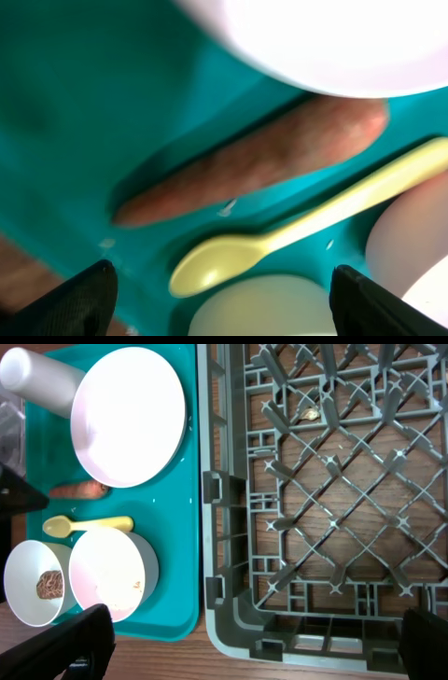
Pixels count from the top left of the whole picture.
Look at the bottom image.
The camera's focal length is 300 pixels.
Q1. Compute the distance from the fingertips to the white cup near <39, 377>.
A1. 445 mm

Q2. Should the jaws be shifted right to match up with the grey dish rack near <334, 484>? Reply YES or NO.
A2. YES

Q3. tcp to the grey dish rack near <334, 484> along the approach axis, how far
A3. 241 mm

